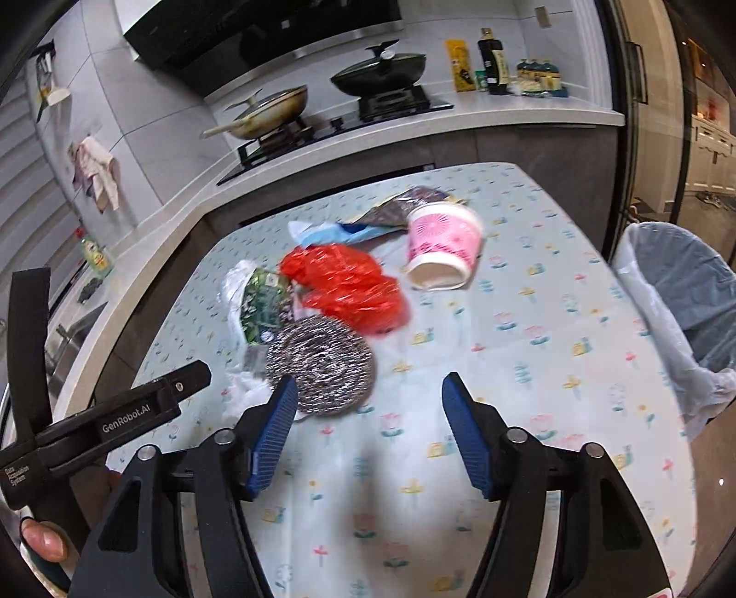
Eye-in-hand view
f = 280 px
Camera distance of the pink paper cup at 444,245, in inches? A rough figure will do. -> About 10 inches
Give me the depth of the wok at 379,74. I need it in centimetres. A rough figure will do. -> About 60 centimetres
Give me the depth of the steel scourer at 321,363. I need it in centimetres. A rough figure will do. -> About 21 centimetres
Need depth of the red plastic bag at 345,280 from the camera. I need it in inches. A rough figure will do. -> About 9 inches
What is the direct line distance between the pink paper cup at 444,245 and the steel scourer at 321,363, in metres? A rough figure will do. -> About 0.15 metres
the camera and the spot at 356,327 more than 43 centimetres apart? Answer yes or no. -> No
